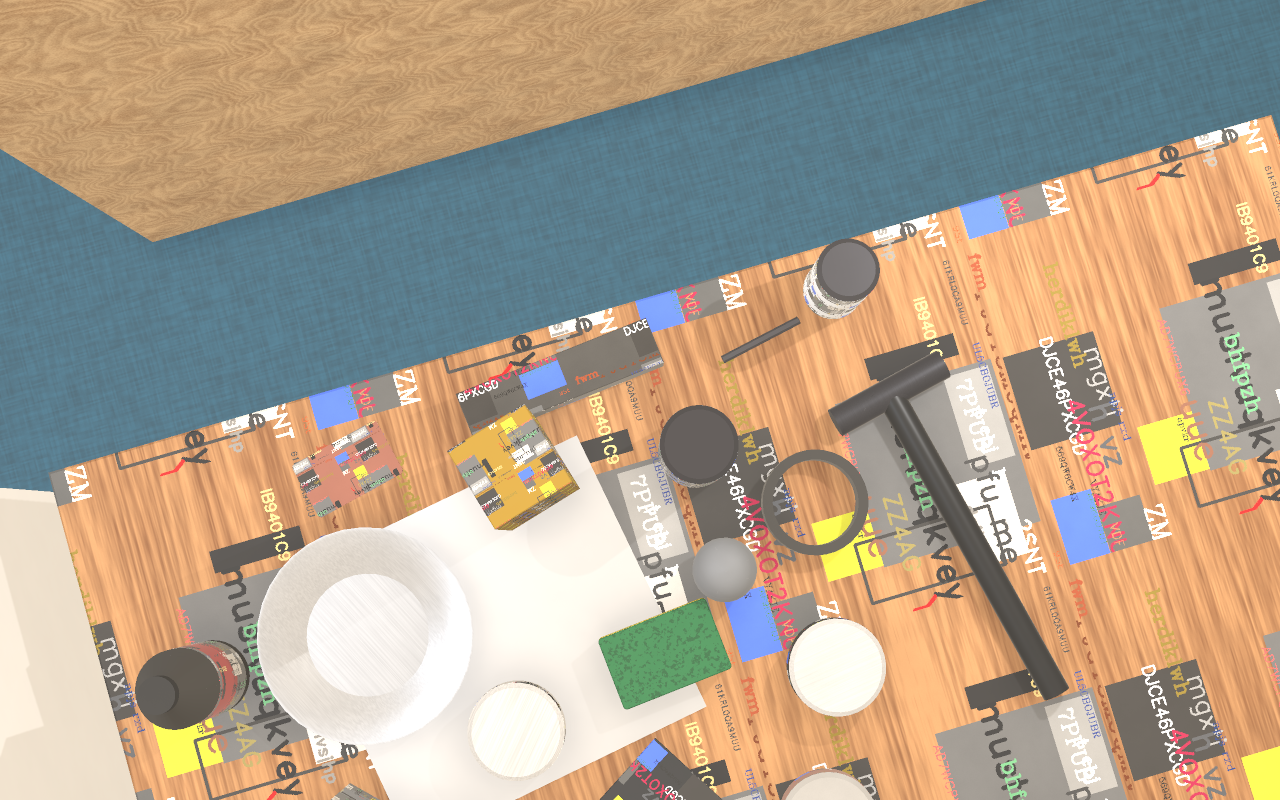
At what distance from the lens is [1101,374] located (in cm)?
168.1

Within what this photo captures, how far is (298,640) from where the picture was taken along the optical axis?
1.652 metres

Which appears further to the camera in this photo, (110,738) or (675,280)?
(675,280)

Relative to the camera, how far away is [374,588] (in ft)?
5.442

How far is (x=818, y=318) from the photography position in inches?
66.31

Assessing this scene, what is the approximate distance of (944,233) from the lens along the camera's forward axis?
66.54 inches

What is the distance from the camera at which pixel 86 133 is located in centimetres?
189.7

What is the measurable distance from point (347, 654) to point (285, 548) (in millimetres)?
110

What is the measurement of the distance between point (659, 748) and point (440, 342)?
926 millimetres

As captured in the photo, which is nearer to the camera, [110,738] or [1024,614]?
[1024,614]

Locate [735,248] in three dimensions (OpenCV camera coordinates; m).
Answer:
(0.126, -0.199, 2.451)

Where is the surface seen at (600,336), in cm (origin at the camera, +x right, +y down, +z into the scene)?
(-3.5, -5.6, 164.4)

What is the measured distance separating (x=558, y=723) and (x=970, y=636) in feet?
1.229

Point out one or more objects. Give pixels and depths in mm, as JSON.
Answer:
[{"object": "plate", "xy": [365, 636], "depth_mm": 1656}]

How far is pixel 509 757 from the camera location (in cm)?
161.7

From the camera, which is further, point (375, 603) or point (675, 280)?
point (675, 280)

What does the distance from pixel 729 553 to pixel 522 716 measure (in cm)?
22.9

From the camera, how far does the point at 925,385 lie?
1657 mm
